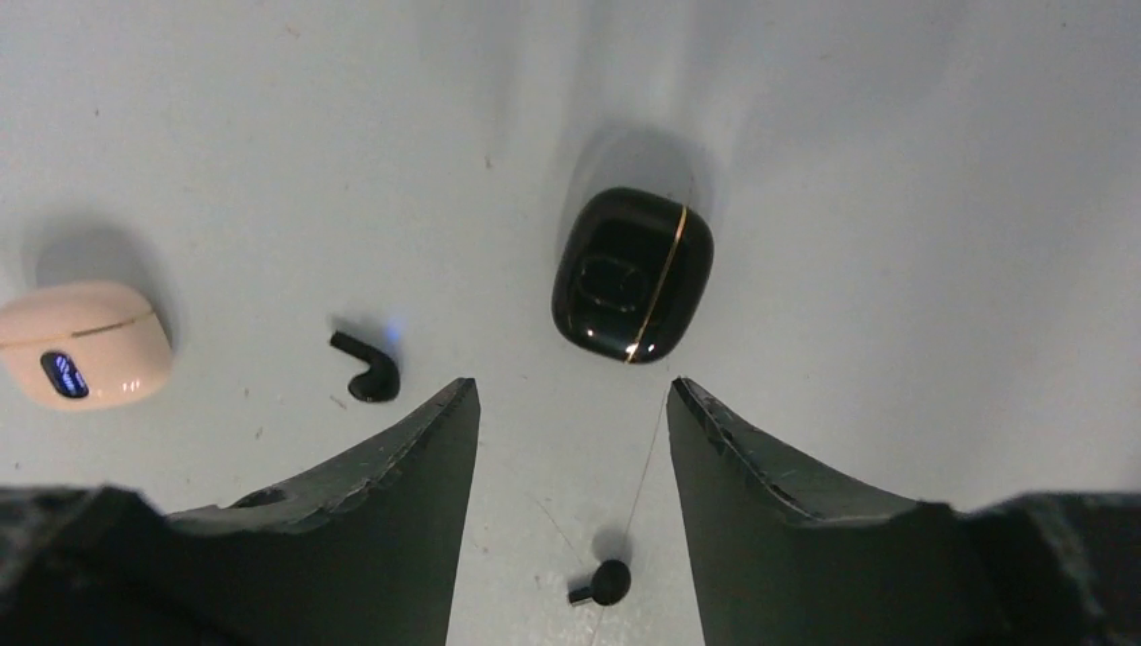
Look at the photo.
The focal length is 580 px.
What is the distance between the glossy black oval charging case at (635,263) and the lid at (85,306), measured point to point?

18.3 centimetres

